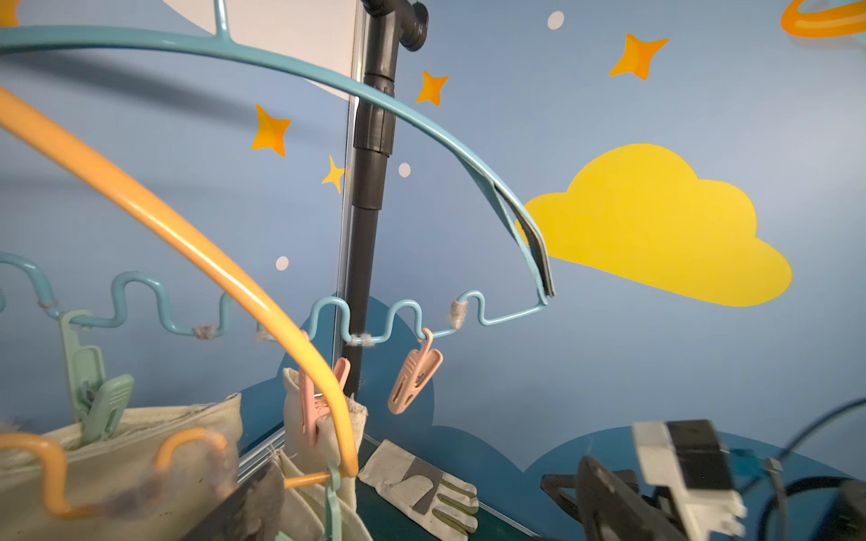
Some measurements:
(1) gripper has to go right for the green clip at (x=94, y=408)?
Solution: no
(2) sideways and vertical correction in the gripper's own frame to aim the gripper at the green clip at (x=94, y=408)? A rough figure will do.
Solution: Left 17 cm, down 3 cm.
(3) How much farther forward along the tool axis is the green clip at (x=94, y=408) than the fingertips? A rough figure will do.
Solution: Approx. 5 cm.
